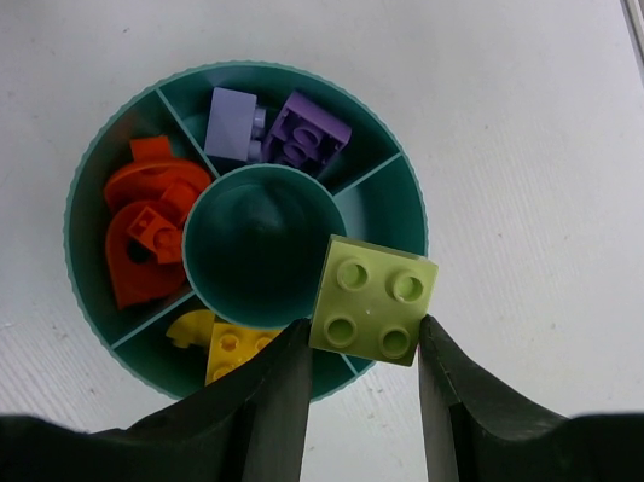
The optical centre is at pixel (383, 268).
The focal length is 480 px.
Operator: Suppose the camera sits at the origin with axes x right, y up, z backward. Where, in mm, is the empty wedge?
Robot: (2, 30, -250)
